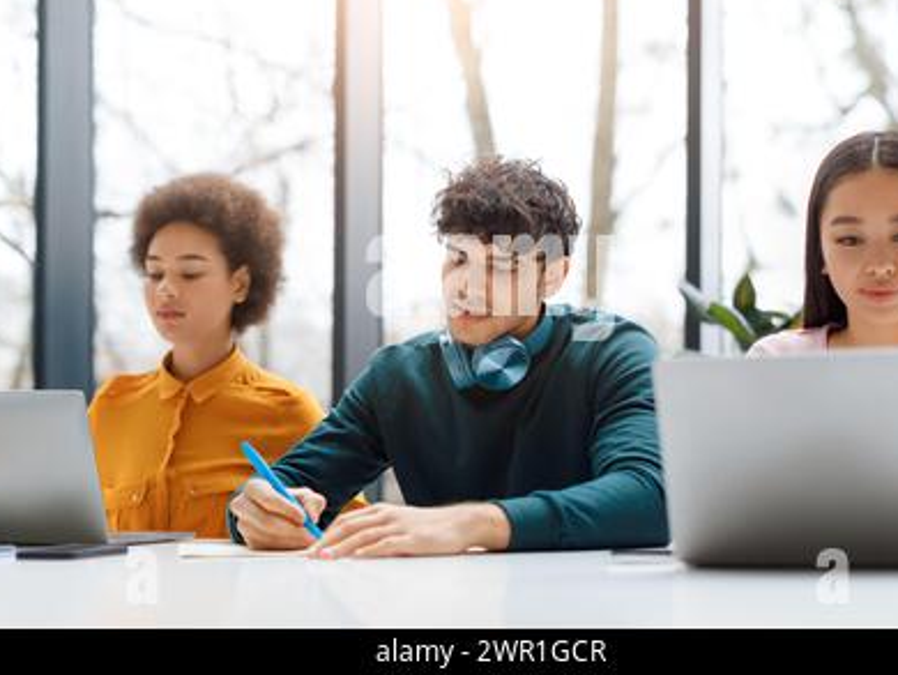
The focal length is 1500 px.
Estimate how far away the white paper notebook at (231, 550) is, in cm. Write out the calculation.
Opposite edges: (176, 552), (300, 552)
True size ≈ 15.2 cm
Size in the image = 300 − 176 = 124 px
Distance = focal length × true size / size in the image = 1500 × 15.2 / 124 = 183.9 cm
